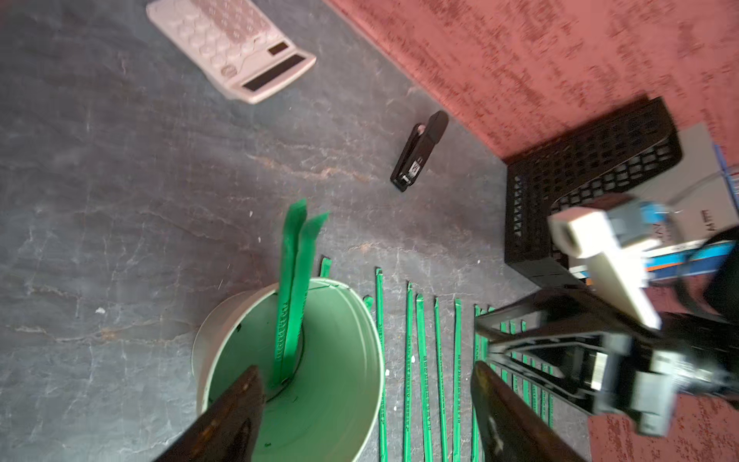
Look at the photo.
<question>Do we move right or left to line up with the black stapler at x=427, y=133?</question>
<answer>Right, I think.</answer>
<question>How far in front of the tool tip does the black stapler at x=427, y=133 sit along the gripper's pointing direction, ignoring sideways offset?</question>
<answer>Around 39 centimeters forward.</answer>
